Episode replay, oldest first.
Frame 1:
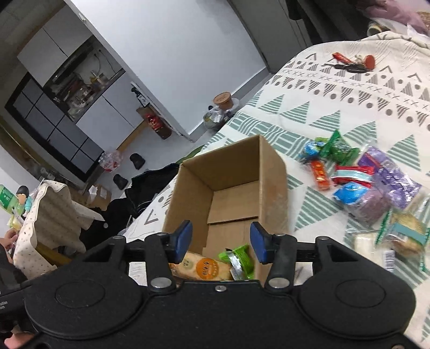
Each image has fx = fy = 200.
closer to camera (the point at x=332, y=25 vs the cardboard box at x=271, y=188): The cardboard box at x=271, y=188
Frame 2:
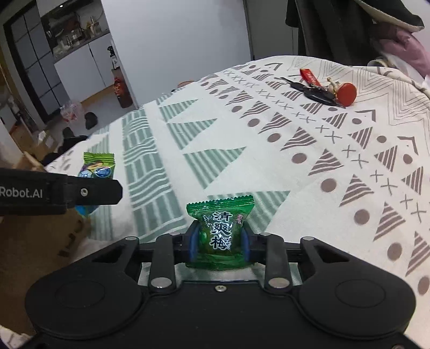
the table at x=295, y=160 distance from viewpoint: 0.7 ft
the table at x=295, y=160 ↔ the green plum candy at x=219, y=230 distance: 0.4 ft
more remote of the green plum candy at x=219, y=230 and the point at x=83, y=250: The point at x=83, y=250
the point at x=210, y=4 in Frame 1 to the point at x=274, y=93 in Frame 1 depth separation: 1.9 ft
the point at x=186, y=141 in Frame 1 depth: 5.2 ft
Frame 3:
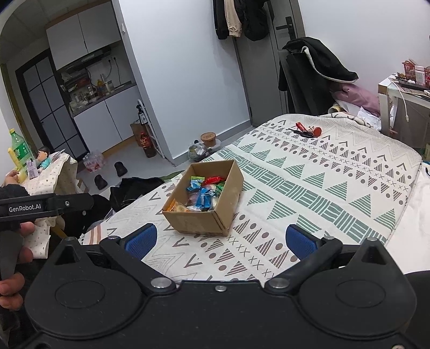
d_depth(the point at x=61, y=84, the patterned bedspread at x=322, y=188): 5.0 ft
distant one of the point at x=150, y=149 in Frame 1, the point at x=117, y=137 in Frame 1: The point at x=117, y=137 in Frame 1
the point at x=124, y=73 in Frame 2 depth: 3.5 ft
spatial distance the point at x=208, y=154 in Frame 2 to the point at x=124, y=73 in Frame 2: 3.9 ft
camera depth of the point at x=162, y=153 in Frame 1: 5.5 ft
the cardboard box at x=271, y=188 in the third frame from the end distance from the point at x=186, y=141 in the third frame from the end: 4.7 ft
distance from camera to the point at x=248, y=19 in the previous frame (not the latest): 3.7 ft
